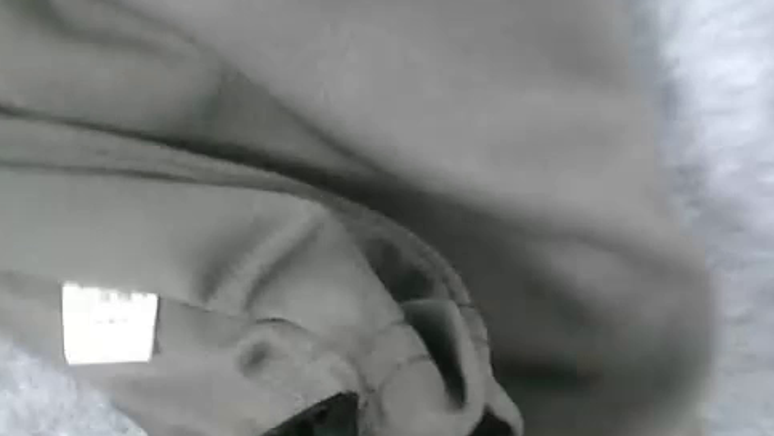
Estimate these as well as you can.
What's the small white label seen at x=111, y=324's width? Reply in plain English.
Just about 2 cm.
